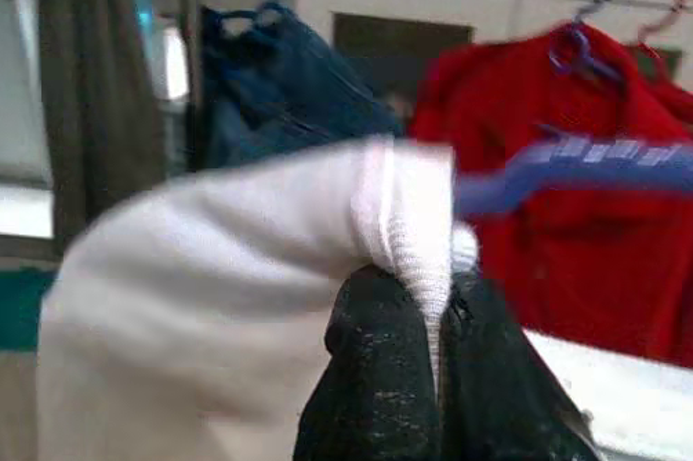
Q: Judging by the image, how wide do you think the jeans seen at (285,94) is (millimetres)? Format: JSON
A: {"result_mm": 112}
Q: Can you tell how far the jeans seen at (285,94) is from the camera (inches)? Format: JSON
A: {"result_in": 19.2}
